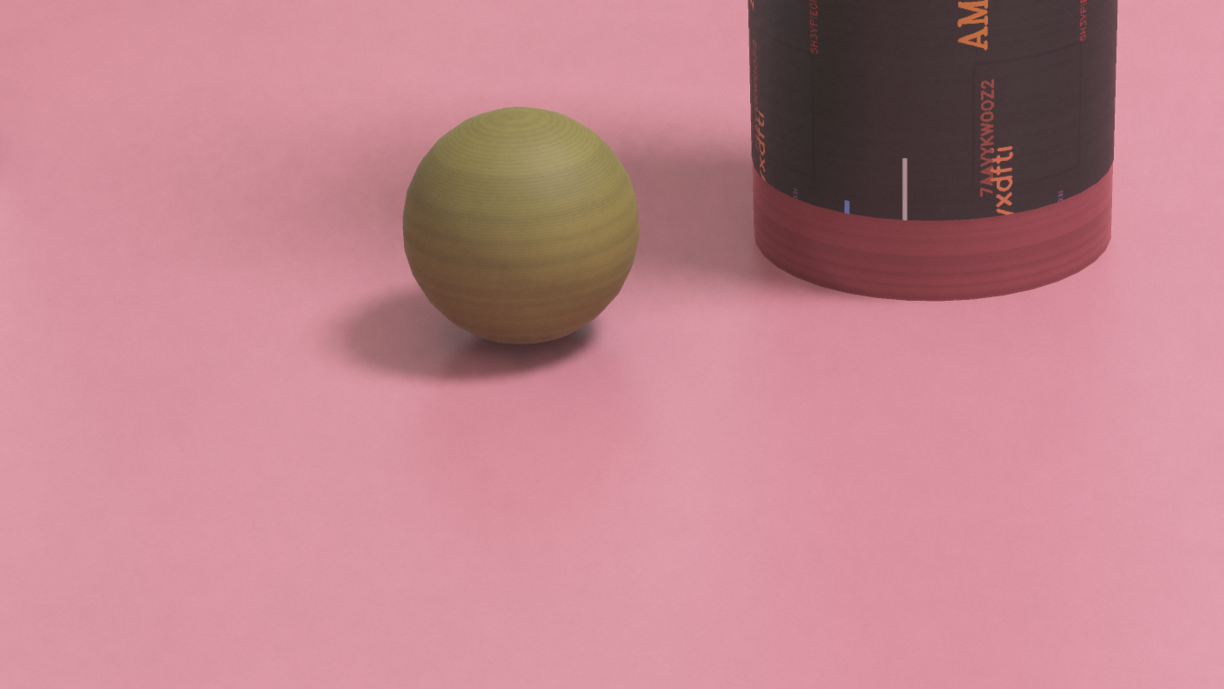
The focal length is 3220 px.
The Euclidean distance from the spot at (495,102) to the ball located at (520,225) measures 13.8 centimeters.
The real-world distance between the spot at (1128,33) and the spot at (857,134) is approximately 15.1 centimeters.
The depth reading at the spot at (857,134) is 54.6 centimeters.
